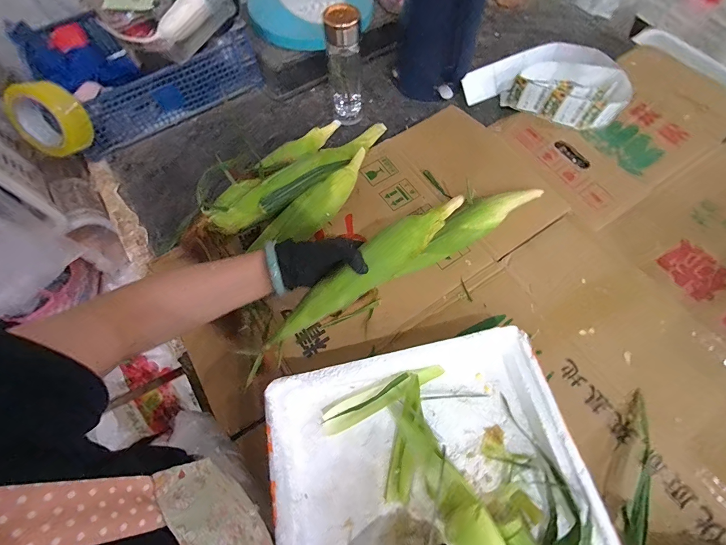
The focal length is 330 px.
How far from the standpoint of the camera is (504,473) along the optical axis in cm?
40.0

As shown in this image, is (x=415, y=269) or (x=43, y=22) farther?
(x=43, y=22)

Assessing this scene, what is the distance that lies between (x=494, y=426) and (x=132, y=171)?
780mm

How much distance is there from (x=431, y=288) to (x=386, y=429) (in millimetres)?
224

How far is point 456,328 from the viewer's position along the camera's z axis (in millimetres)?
500

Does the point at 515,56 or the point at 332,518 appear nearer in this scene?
the point at 332,518

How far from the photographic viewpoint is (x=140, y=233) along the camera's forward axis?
0.590 meters

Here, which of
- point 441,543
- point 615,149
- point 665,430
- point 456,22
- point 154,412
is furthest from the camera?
point 154,412

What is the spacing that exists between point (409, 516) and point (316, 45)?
850 mm

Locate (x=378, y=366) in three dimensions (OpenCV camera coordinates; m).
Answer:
(0.021, 0.126, 0.435)

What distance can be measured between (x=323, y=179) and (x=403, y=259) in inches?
8.91

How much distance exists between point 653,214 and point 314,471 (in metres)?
0.694

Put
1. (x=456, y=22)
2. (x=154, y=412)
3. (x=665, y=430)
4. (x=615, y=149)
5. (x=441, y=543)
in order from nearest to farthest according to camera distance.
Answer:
1. (x=441, y=543)
2. (x=665, y=430)
3. (x=456, y=22)
4. (x=615, y=149)
5. (x=154, y=412)

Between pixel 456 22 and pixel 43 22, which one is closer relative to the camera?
pixel 456 22

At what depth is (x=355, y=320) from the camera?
0.510 metres

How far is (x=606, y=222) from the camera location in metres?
0.570

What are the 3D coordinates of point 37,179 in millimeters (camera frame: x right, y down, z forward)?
(-637, -181, 635)

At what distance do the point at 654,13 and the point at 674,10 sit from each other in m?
0.059

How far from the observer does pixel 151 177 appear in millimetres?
644

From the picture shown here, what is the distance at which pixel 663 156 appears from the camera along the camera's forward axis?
0.626 m

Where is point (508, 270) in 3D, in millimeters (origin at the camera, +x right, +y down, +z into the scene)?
(239, -3, 536)

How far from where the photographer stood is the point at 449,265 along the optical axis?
54.5 centimetres

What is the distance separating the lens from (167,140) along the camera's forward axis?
2.219ft
